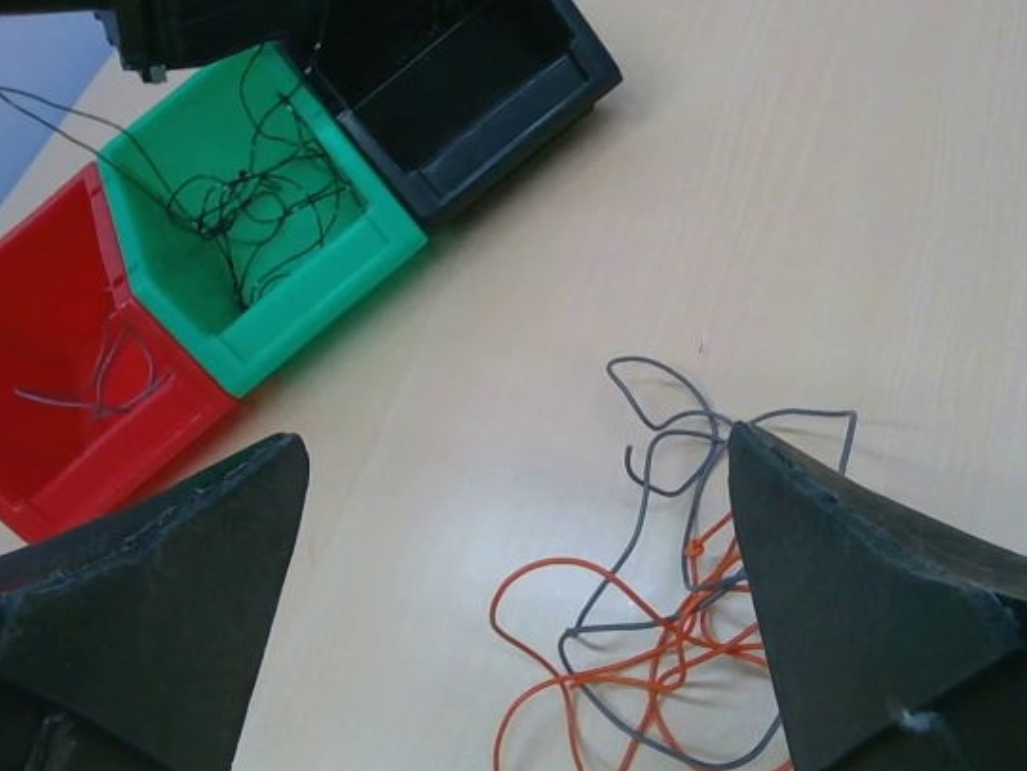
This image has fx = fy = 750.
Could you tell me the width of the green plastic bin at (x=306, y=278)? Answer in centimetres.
12 cm
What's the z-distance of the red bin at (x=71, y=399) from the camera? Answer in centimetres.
44 cm
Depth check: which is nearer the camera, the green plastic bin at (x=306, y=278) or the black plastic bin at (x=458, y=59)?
The green plastic bin
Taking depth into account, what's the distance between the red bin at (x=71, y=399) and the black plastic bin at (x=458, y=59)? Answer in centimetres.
31 cm
